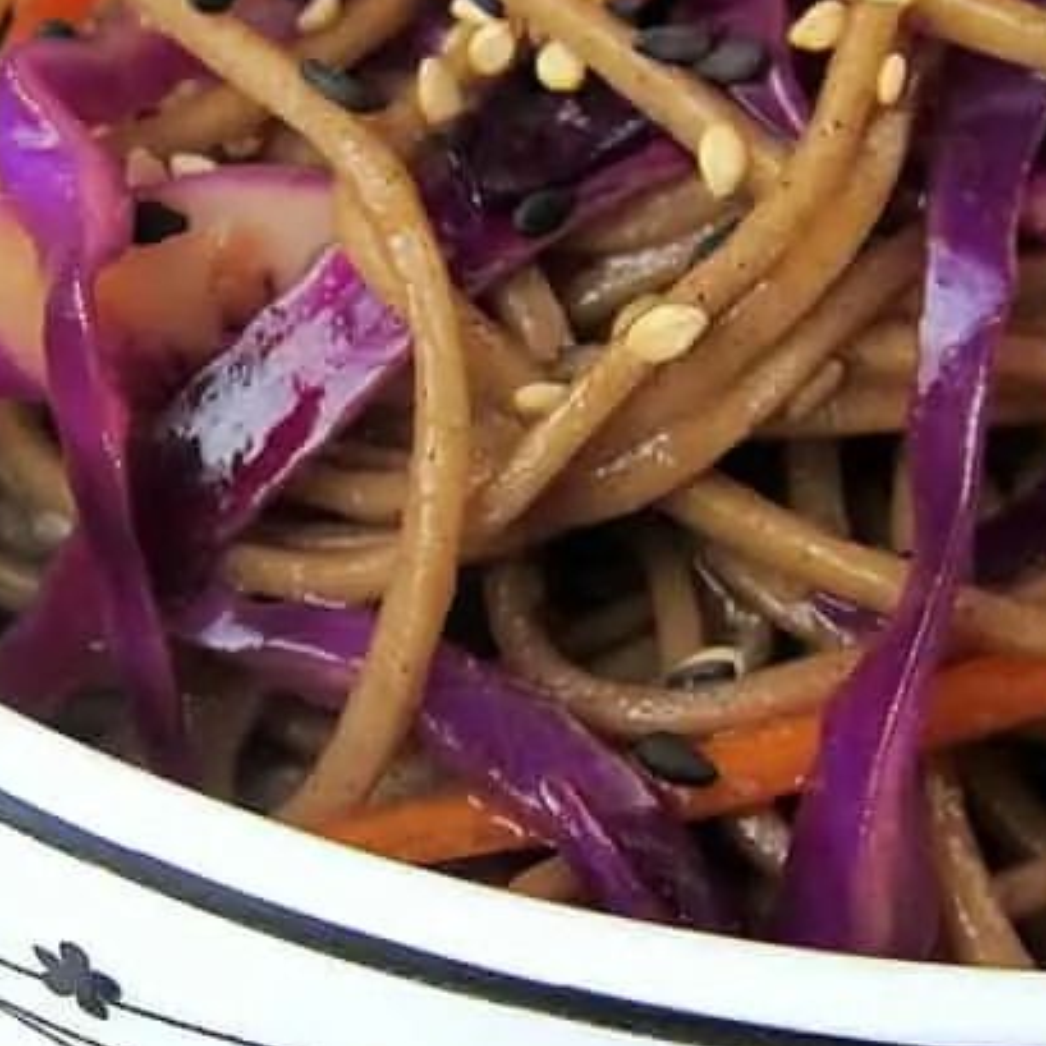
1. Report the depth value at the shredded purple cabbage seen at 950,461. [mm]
238 mm from the camera.
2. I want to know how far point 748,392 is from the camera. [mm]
246 mm, roughly.
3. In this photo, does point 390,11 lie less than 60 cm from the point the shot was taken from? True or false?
true
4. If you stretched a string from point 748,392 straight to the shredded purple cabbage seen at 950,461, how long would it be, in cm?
Estimated: 1.3 cm.
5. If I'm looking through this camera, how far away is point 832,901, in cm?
Its depth is about 23.1 cm.
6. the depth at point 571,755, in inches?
9.4 in.
